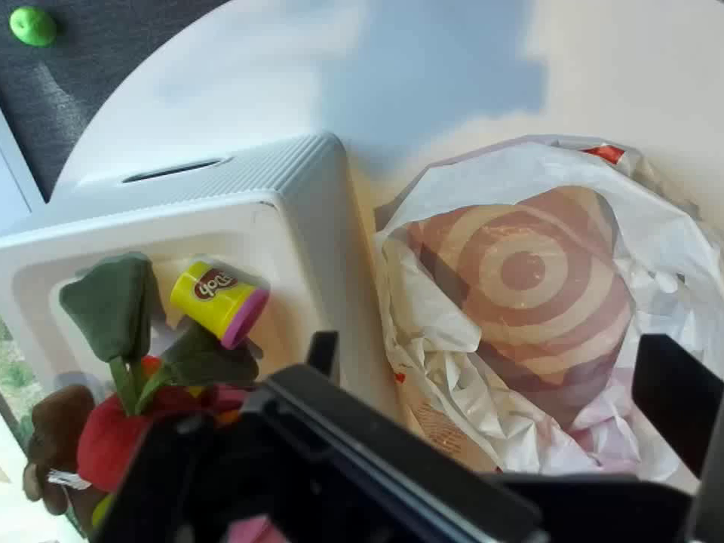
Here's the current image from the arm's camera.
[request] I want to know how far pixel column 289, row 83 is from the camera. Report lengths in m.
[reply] 0.510 m.
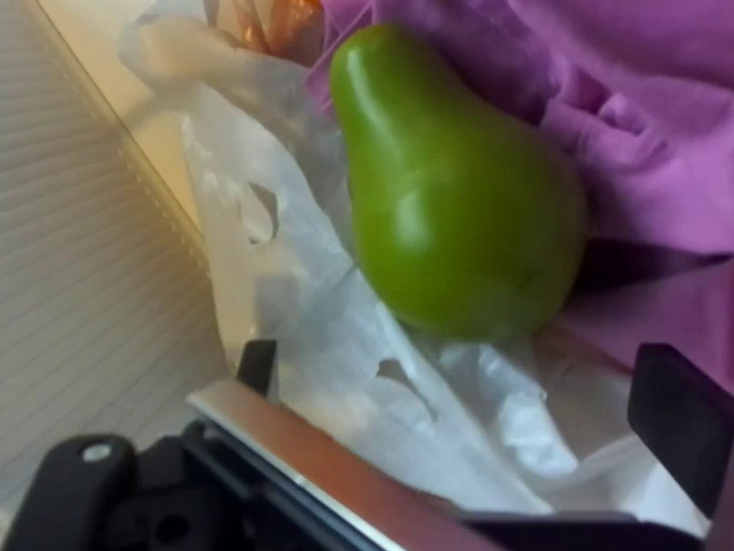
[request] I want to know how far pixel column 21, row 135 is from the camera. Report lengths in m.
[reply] 0.227 m.
